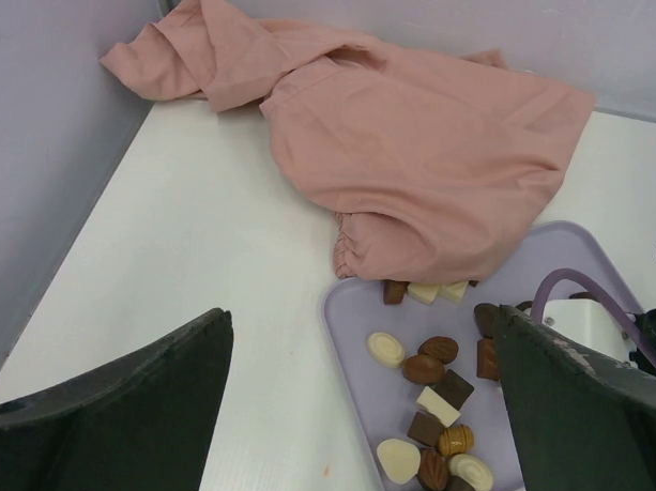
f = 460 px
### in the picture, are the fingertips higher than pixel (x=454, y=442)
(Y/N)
Y.

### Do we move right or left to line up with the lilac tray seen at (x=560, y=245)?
Right.

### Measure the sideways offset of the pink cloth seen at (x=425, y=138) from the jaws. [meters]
0.065 m right.

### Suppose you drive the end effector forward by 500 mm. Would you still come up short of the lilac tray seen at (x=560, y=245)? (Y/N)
N.

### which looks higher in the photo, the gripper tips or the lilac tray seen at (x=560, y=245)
The lilac tray seen at (x=560, y=245).

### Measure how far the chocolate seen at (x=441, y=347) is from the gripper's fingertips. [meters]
~0.277 m.

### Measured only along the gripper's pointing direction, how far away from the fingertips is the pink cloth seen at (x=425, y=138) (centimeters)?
~32.8 cm.

